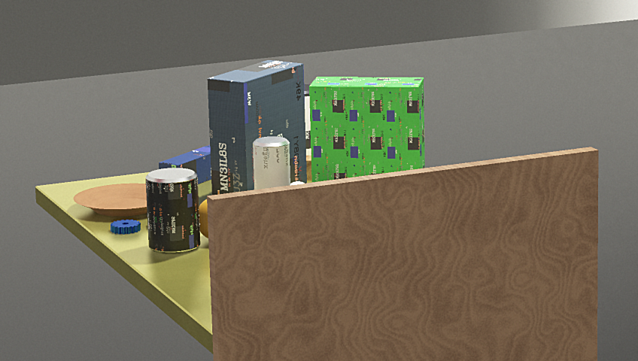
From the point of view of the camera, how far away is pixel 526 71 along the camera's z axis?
7.864 meters

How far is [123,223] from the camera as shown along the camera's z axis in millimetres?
3174

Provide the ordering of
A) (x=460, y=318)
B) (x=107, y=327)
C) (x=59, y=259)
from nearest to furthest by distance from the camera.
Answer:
(x=460, y=318) → (x=107, y=327) → (x=59, y=259)

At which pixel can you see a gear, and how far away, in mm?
(125, 226), 3152 mm

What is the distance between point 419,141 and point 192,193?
13.36 inches

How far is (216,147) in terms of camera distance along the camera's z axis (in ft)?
10.688

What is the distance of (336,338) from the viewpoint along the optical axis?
8.871ft

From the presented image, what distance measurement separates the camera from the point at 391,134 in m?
3.097

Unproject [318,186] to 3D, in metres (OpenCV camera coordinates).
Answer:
(0.000, 0.007, 2.648)

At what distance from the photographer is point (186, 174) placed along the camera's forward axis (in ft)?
9.965

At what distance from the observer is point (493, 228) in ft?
9.044

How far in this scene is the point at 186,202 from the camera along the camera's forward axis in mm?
3027

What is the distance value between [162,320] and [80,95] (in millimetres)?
2673

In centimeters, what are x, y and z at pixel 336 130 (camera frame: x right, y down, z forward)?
(2.6, -7.3, 310.8)

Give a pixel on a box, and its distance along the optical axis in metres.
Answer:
(253, 117), 3.233 metres

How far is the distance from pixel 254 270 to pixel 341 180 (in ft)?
0.519

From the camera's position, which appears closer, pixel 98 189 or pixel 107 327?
pixel 98 189

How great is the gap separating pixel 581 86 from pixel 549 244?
15.889ft

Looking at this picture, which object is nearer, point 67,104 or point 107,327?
point 107,327
